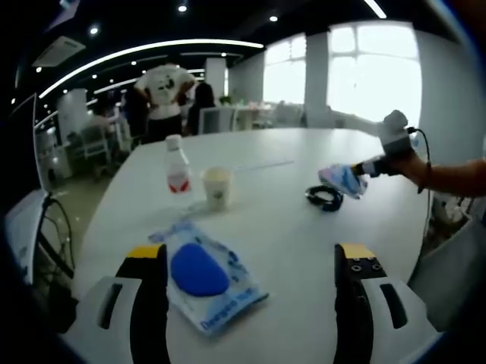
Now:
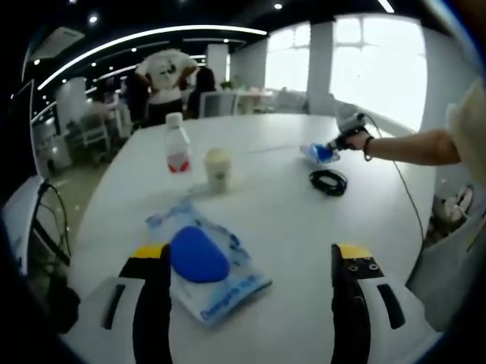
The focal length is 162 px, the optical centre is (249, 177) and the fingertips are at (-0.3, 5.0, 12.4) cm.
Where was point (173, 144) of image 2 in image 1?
[173, 163]
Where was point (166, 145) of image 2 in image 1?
[166, 162]
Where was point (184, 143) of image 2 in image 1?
[183, 164]
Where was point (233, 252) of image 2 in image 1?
[232, 267]
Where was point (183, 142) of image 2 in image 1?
[182, 163]
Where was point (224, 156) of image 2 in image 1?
[223, 175]
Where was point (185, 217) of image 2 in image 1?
[186, 234]
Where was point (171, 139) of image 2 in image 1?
[171, 159]
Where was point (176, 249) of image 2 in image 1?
[177, 264]
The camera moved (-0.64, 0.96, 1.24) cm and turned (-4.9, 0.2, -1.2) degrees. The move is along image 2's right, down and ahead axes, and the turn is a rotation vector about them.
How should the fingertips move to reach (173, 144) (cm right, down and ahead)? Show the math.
Match in image 1: (173, 163)
Lens distortion: small
With the camera's turn undone = (173, 163) rotated by (4.9, -0.2, 1.2) degrees = (172, 147)
Disparity in y = 147 - 144 = 3 px, too small to triangulate
Depth by eye ≈ 26.7 cm
Right of the camera ≈ -13.8 cm
Down from the camera ≈ -6.0 cm
From the fingertips = (right, down, depth) - fingertips = (-13.8, -6.0, 26.7) - (-0.3, 5.0, 12.4) = (-13.5, -11.0, 14.3) cm
Between the fingers? no
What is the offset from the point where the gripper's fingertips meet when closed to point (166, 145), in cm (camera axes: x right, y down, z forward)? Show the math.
Match in image 1: (166, 162)
Lens distortion: too large to triangulate
Depth by eye ≈ 26.7 cm
Right of the camera ≈ -15.3 cm
Down from the camera ≈ -6.0 cm
From the fingertips = (right, down, depth) - fingertips = (-15.3, -6.0, 26.7) - (-0.3, 5.0, 12.4) = (-15.0, -11.0, 14.3) cm
Between the fingers? no
